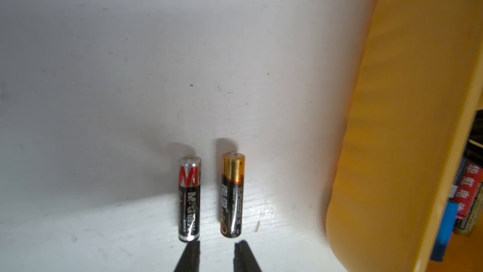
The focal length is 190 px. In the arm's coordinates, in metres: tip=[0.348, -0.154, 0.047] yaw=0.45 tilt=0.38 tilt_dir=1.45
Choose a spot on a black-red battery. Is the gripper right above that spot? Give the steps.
Black-red battery: at (189, 198)
Going straight down, the gripper lands at: (208, 212)
Offset right in the picture ≈ -0.012 m
Offset up in the picture ≈ 0.016 m
Picture right, in the arm's axes = (cos(yaw), sin(yaw)) = (cos(0.45), sin(0.45)) = (0.900, 0.435)
Picture up, in the arm's axes = (-sin(yaw), cos(yaw)) = (-0.435, 0.900)
Move = offset right · picture right + offset up · picture up = -0.012 · (0.900, 0.435) + 0.016 · (-0.435, 0.900) = (-0.018, 0.009) m
Goal = tip + move = (0.348, -0.154) + (-0.018, 0.009) = (0.330, -0.145) m
Length of the move = √((-0.018)² + 0.009²) = 0.02012 m
Lined up (within 0.02 m)? 0.02012 ≥ 0.02, so no
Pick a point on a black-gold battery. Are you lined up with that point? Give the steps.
Black-gold battery: at (232, 194)
Going straight down, the gripper lands at: (208, 212)
Offset right in the picture ≈ 0.013 m
Offset up in the picture ≈ 0.016 m
Picture right, in the arm's axes = (cos(yaw), sin(yaw)) = (cos(0.45), sin(0.45)) = (0.900, 0.435)
Picture up, in the arm's axes = (-sin(yaw), cos(yaw)) = (-0.435, 0.900)
Move = offset right · picture right + offset up · picture up = 0.013 · (0.900, 0.435) + 0.016 · (-0.435, 0.900) = (0.005, 0.020) m
Goal = tip + move = (0.348, -0.154) + (0.005, 0.020) = (0.353, -0.134) m
Length of the move = √(0.005² + 0.020²) = 0.021 m
Lined up (within 0.02 m)? 0.021 ≥ 0.02, so no
